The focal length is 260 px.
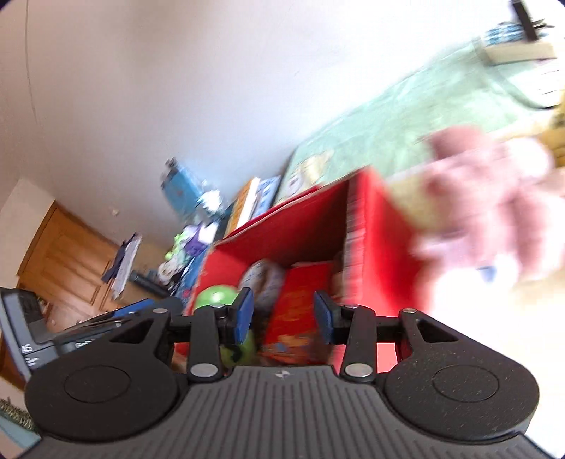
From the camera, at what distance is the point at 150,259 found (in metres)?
1.254

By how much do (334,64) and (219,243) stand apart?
0.455 meters

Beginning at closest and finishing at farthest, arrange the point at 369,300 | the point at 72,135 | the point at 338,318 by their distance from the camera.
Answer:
the point at 338,318, the point at 369,300, the point at 72,135

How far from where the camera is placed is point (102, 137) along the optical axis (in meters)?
0.914

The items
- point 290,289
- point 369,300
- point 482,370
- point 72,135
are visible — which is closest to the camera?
point 482,370

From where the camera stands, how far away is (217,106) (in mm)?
682

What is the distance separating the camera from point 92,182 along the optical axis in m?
1.303

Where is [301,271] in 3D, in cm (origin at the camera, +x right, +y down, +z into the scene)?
(2.3, 5.5, 34.1)

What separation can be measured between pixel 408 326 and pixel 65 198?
2.578 m

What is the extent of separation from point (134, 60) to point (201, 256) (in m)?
0.700

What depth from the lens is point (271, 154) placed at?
0.794 m

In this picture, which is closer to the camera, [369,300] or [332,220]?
[369,300]

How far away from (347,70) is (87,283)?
269.6 cm

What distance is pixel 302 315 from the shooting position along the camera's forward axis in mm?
291

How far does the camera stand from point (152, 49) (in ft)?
1.762

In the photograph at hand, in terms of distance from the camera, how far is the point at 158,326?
0.244ft

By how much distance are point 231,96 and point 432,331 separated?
28.34 inches

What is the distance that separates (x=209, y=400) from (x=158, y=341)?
0.096ft

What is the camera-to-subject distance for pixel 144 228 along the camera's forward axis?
1635mm

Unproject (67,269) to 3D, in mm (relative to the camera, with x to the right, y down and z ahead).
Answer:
(-2113, 394, 1915)

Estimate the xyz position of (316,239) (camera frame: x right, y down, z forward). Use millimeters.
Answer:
(38, 12, 299)

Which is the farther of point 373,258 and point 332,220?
point 332,220
